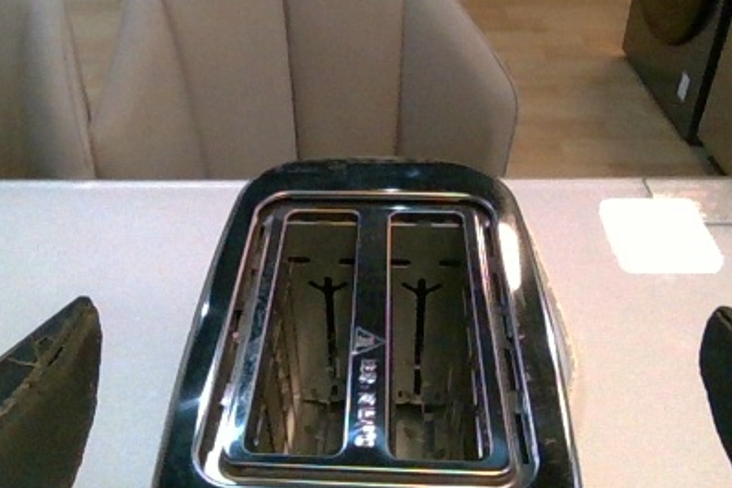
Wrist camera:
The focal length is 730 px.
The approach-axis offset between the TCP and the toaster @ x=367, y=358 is 139 millimeters.
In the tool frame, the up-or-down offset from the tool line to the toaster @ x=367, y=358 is 144 millimeters down.
